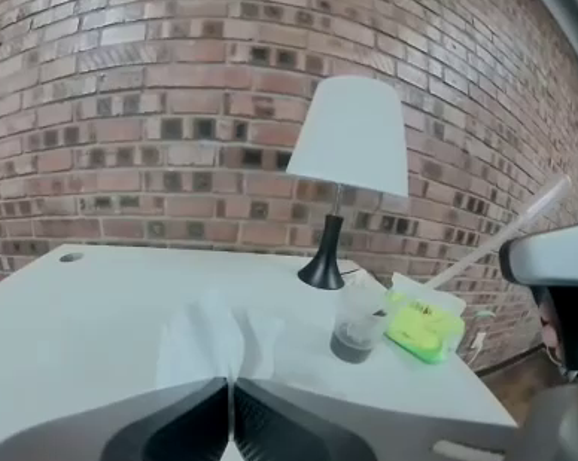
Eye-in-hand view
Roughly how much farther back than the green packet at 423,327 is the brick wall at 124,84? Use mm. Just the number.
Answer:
94
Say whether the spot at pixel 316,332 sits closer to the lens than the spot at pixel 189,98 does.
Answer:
Yep.
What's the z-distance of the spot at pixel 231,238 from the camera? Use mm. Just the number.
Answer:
544
